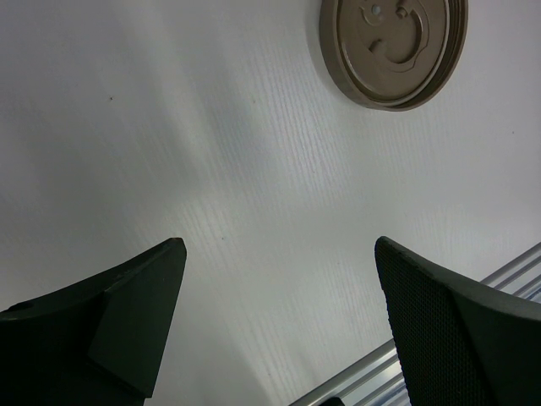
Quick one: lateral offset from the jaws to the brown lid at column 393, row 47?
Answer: 8.4 cm to the right.
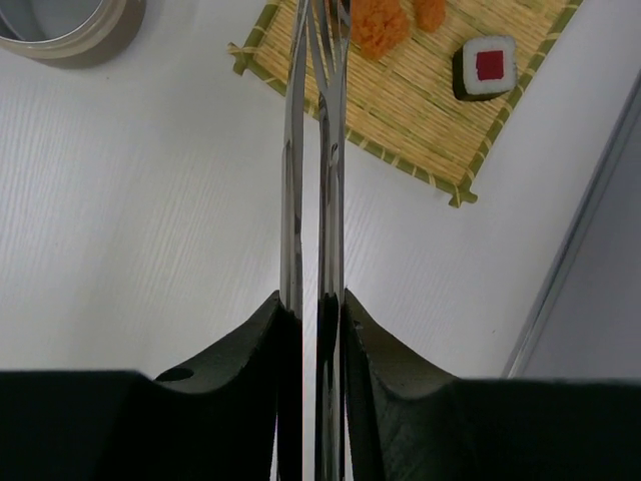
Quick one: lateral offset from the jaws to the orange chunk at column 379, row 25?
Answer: 4.6 cm to the right.
